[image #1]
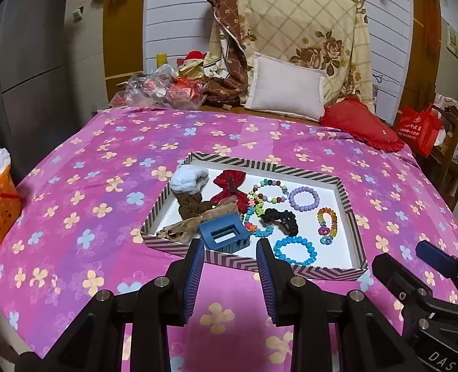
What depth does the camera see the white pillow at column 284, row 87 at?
about 886 millimeters
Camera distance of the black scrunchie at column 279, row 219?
about 304 millimeters
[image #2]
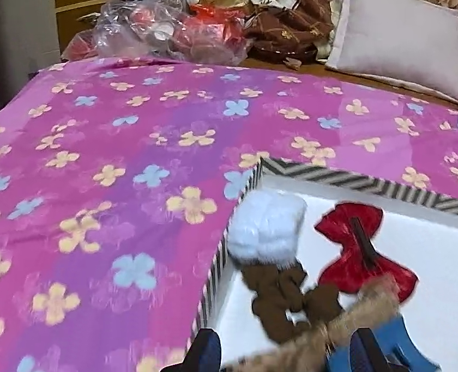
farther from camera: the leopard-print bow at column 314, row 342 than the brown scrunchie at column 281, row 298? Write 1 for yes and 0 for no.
0
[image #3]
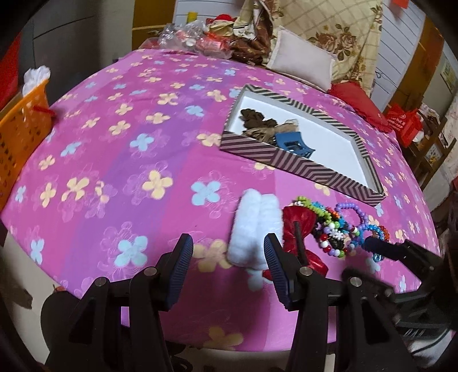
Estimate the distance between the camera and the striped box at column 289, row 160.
about 242 millimeters
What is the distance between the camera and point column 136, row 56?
about 455 millimeters
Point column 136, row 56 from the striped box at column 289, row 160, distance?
about 688 millimeters
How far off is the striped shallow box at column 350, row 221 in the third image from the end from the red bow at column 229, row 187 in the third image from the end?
about 229 millimeters
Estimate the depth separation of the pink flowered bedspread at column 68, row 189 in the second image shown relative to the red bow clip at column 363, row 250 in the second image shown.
about 100 millimeters
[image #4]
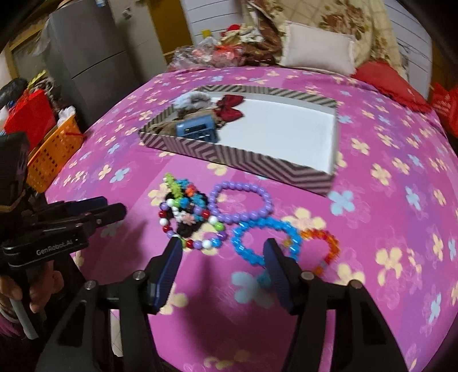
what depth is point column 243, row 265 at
about 154 millimeters
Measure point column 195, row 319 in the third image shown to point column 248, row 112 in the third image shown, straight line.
about 319 millimeters
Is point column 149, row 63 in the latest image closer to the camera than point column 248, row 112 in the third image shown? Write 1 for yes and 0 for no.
0
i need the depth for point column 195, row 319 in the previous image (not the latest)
about 132 millimeters
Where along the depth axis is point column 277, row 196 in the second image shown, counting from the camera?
about 247 millimeters
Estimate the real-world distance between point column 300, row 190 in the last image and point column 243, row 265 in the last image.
about 108 millimeters
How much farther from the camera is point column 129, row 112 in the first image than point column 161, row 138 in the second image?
300 millimeters
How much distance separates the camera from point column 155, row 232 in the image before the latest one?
about 172 millimeters
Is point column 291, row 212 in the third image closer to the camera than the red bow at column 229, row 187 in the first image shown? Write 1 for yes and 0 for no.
1
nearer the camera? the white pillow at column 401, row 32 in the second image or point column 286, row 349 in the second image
point column 286, row 349 in the second image
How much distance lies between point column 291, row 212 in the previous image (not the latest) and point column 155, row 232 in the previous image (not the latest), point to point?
about 156 millimeters
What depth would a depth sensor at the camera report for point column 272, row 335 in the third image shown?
about 132 millimeters
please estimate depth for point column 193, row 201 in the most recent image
about 184 millimeters
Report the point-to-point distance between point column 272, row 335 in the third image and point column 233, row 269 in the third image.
about 87 millimeters
